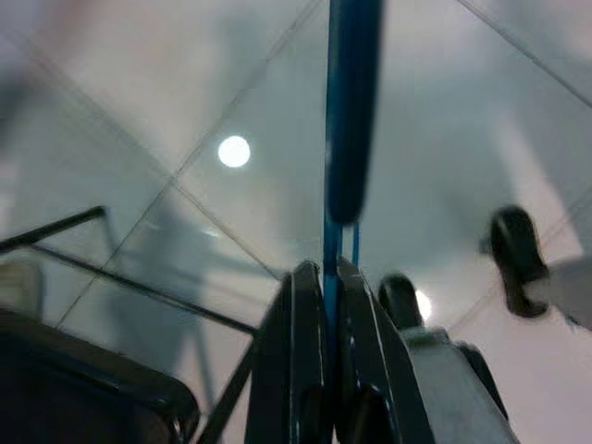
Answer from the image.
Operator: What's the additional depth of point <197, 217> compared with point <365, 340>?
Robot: Looks like 66.4 cm.
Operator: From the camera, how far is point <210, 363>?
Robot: 76.4 cm from the camera.
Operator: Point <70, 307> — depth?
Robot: It's roughly 82.0 cm from the lens.
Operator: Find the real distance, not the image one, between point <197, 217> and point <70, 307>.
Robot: It comes to 36.9 cm.
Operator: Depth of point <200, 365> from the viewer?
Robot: Maybe 76.9 cm.
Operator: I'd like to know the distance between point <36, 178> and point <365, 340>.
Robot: Approximately 98.7 cm.
